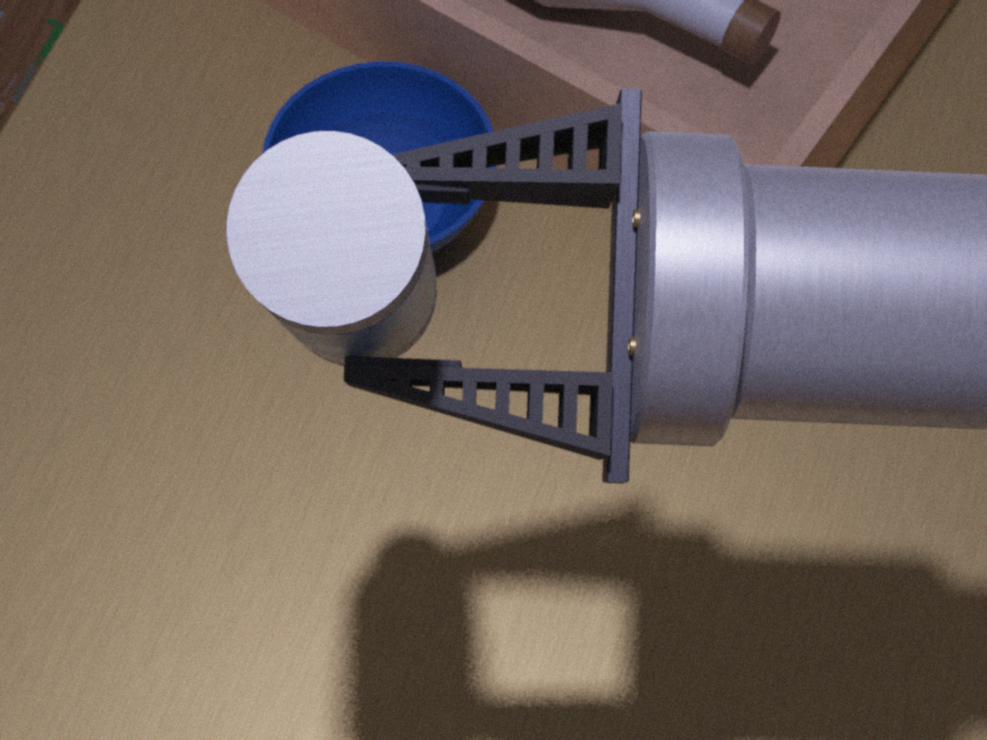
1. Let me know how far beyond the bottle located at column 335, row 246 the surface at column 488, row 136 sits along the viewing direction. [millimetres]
60 millimeters
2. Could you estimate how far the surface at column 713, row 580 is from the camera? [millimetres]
704 millimeters
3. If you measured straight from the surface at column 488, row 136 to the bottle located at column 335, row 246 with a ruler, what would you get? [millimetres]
77 millimeters
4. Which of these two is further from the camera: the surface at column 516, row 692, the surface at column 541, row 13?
The surface at column 541, row 13
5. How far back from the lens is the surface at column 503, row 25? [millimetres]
756 millimeters
